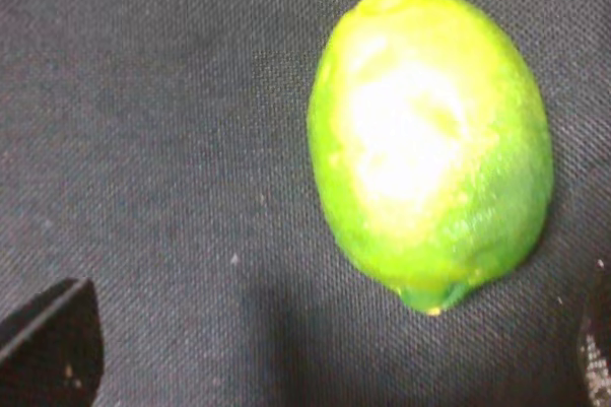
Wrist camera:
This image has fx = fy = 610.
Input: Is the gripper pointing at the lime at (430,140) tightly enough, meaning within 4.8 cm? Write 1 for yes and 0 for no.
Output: 1
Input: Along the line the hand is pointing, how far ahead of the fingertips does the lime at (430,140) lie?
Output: Looks like 0.030 m.
